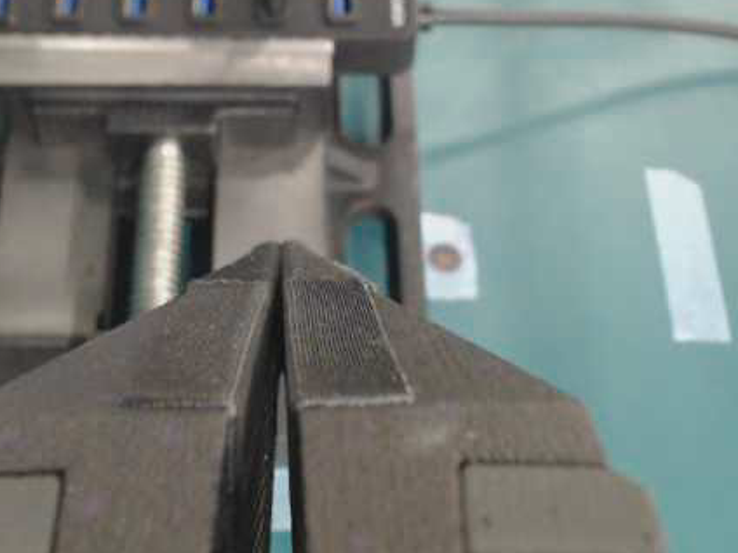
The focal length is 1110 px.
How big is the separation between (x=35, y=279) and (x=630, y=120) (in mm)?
209

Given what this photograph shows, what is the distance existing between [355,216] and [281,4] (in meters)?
0.073

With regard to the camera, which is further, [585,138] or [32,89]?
[585,138]

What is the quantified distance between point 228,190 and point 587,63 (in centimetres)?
15.0

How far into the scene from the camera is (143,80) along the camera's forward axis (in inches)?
12.27

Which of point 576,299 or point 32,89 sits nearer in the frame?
point 32,89

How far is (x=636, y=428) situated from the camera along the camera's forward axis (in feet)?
1.115

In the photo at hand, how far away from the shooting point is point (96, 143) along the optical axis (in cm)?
33.1

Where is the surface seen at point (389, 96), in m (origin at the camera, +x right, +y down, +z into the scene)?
(0.007, -0.062, 0.379)

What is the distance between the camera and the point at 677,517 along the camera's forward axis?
0.329 m

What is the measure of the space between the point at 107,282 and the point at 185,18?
8.1 centimetres

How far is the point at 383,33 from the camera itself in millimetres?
324

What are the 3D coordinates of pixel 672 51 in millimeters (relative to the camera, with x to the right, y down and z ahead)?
(110, -82, 404)

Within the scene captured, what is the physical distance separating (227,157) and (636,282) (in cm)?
13.7

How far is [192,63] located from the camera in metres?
0.314

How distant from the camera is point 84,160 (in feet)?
1.079

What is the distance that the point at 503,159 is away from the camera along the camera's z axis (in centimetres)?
37.8

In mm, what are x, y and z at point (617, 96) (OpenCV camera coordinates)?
(88, -64, 393)

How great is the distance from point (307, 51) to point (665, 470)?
6.40 inches

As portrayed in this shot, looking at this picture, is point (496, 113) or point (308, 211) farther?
point (496, 113)

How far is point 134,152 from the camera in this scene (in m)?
0.329
